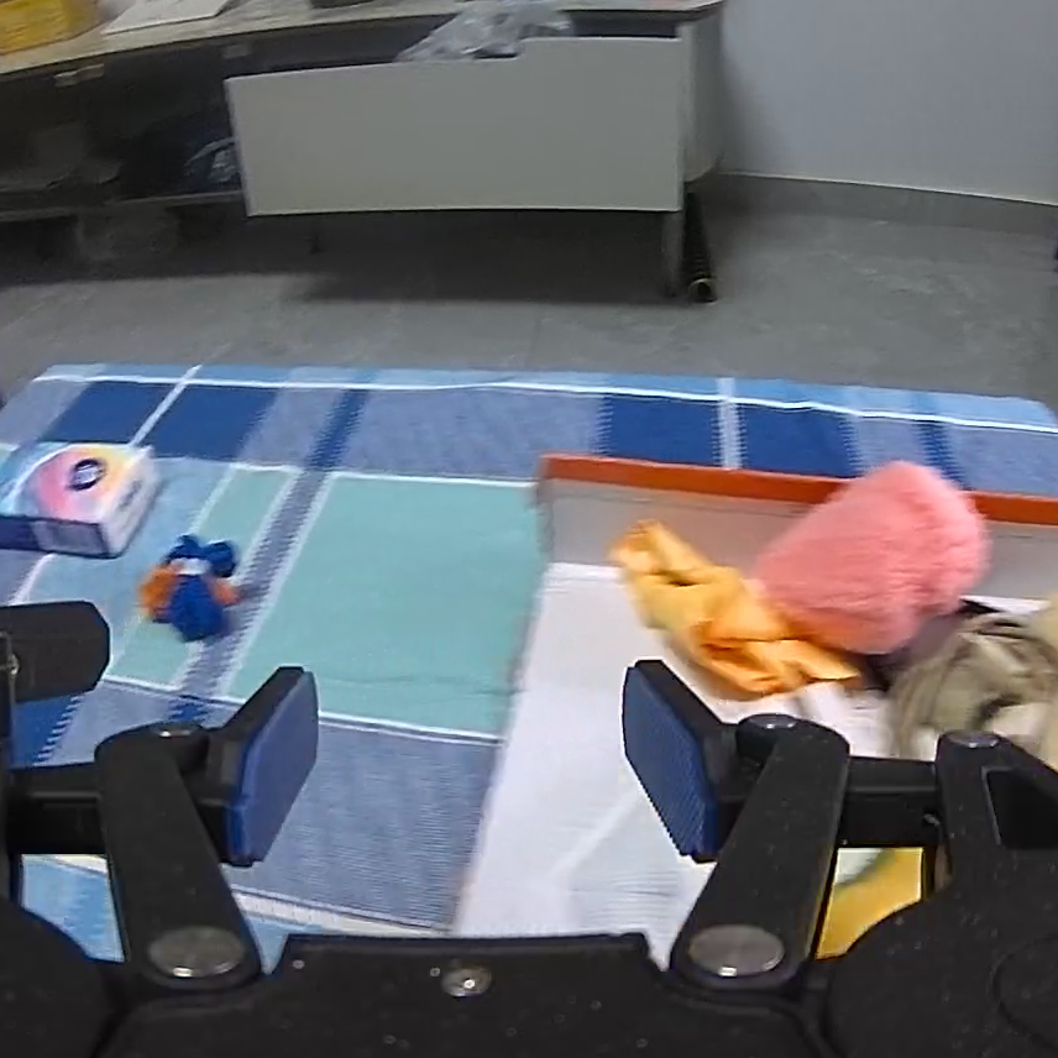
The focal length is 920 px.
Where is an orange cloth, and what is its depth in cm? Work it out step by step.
Position in the image: (731, 632)
Opposite edges: (693, 663), (753, 589)
Span in the image = √((753 - 693)² + (663 - 589)²) = 95 px
Actual span ≈ 3.2 cm
Depth = focal length × actual span / span in the image = 920 × 3.2 / 95 = 31.0 cm
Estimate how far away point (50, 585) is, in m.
0.365
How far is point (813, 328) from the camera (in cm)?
128.1
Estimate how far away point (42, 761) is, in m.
0.288
